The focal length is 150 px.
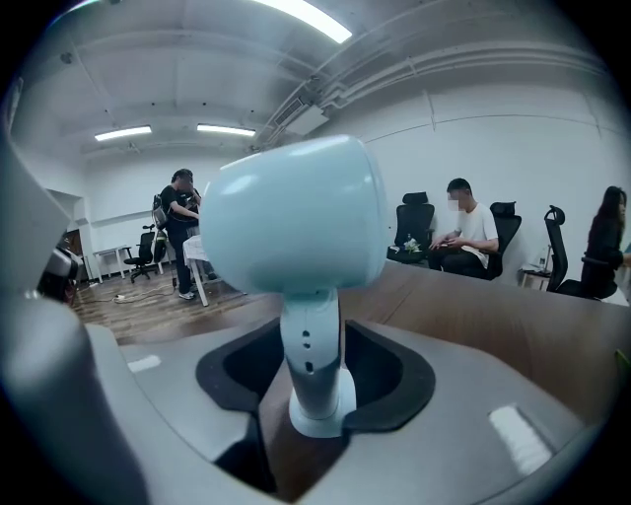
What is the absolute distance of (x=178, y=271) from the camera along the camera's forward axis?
1.606m

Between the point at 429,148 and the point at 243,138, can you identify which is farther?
the point at 243,138

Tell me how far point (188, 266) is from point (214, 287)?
2.806 ft

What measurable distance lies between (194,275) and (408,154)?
3.113 meters

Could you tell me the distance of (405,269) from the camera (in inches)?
13.93

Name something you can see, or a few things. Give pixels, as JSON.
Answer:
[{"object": "fan", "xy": [295, 222]}]

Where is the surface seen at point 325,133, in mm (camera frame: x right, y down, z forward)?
(234, -2437, 2794)

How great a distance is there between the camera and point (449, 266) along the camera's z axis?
3.169 feet

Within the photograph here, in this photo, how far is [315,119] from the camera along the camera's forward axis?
240.8 centimetres

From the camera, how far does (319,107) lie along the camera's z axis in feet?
6.757

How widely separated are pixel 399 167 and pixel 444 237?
1.235 metres

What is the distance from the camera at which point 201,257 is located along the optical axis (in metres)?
1.282

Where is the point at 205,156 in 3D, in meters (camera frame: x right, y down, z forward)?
(-2.929, -2.388, 3.095)

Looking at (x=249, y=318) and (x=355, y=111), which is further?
(x=355, y=111)

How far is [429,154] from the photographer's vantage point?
149.4cm

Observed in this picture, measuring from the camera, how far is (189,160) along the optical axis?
2868 mm

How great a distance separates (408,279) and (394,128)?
100.29 inches

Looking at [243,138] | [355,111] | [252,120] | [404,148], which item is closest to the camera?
[404,148]
